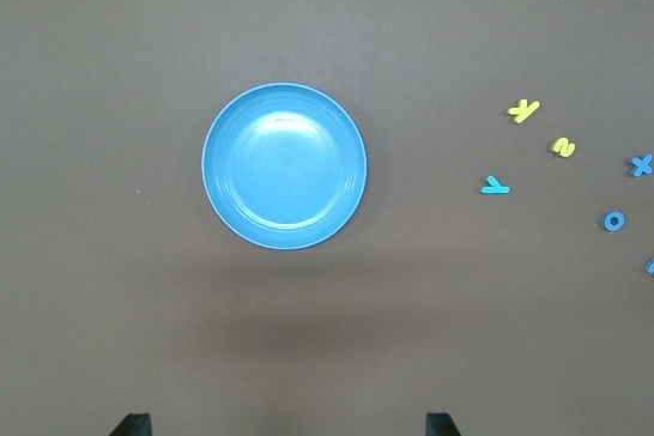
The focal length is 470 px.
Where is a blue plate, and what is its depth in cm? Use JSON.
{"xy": [283, 158], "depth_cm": 57.0}
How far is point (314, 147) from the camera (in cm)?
56.7
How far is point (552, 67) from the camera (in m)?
0.552
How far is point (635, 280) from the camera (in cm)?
61.1
